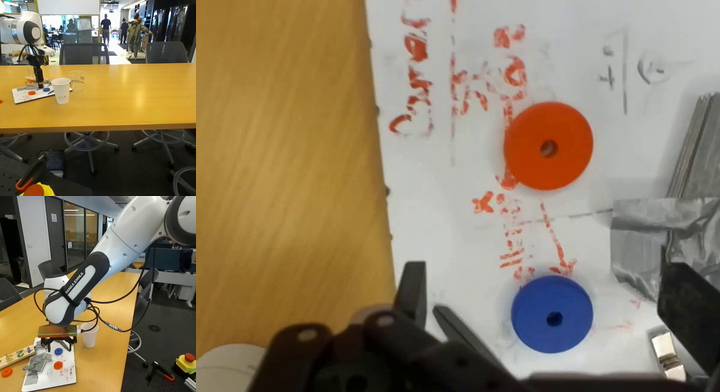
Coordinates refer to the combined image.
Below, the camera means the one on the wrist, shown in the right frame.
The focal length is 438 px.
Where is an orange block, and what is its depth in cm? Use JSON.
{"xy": [528, 164], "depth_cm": 18.5}
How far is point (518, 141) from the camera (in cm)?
18.2
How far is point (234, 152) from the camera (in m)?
0.194
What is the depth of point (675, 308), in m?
0.148
